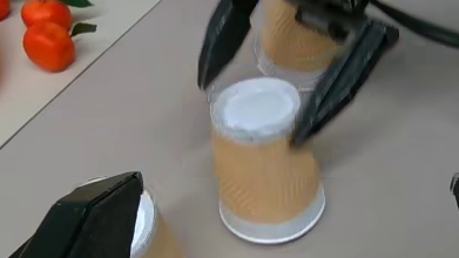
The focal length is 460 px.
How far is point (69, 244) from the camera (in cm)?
6.8
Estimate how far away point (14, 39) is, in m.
0.426
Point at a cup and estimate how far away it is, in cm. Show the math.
Location: (271, 192)
Endpoints: (256, 79), (277, 243)
Size in pixels = sqrt((277 - 256)^2 + (243 - 79)^2) = 165 px
Physical size ≈ 10.3 cm
Distance from the camera = focal length * physical size / size in pixels = 460 * 10.3 / 165 = 28.7 cm
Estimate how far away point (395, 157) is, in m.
0.336
